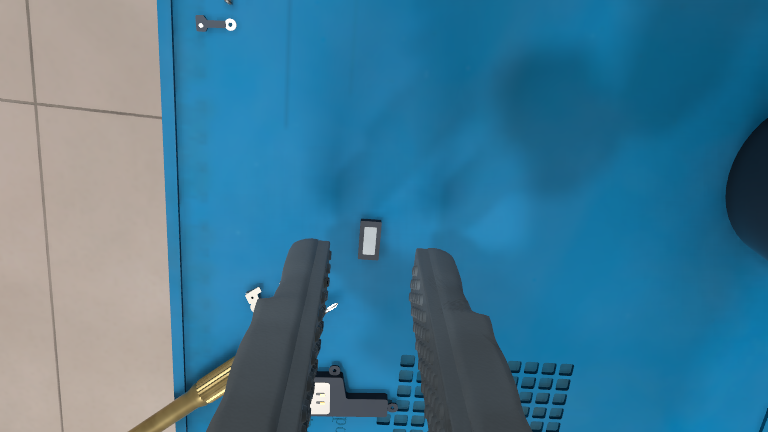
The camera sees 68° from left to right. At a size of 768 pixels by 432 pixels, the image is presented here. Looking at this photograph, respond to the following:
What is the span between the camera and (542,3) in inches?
6.72

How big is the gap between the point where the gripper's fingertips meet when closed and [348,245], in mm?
29

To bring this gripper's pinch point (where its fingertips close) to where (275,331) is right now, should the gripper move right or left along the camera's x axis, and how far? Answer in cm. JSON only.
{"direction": "left", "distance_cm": 1.8}

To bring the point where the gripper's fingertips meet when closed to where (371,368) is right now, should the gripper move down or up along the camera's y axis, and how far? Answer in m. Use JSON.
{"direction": "down", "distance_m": 0.041}

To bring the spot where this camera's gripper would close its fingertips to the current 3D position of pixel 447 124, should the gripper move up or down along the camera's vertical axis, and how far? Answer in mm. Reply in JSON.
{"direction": "up", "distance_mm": 45}

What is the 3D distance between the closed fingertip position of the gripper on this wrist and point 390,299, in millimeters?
38

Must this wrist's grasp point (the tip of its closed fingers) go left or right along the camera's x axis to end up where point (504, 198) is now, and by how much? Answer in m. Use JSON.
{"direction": "right", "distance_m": 0.045}

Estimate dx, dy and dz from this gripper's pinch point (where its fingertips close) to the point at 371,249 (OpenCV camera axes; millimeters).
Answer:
(0, -4, 26)

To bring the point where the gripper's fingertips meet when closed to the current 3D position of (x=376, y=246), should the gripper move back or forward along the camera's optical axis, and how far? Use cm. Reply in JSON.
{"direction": "forward", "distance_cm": 2.5}

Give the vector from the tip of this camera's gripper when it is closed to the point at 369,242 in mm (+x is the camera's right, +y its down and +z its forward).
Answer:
(-1, -7, 25)

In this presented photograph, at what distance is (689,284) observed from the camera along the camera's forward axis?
0.204 metres

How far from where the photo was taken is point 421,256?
0.159 metres

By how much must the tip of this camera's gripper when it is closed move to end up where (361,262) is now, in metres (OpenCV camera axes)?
(-0.004, 0.000, 0.030)

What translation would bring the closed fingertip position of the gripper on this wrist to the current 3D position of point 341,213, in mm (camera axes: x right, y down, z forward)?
(-10, -17, 23)

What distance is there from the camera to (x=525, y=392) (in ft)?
0.722

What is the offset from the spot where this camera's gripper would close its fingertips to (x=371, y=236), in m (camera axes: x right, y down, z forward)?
(0.000, -0.009, 0.024)

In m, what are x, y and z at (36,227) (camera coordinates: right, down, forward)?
(-0.534, 0.018, 0.869)

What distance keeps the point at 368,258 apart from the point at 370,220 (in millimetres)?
14
